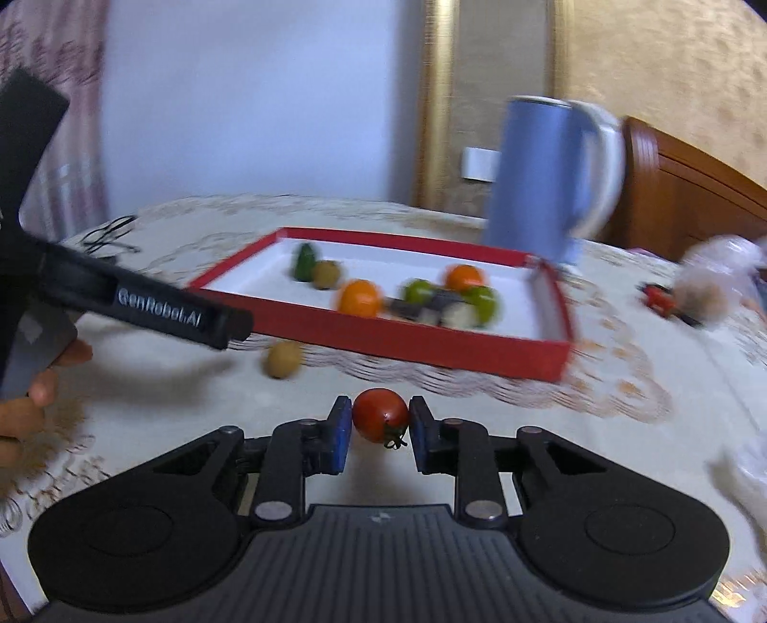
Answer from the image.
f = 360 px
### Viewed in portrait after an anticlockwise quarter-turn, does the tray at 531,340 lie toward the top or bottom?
Top.

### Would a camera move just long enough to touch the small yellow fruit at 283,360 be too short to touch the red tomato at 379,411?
No.

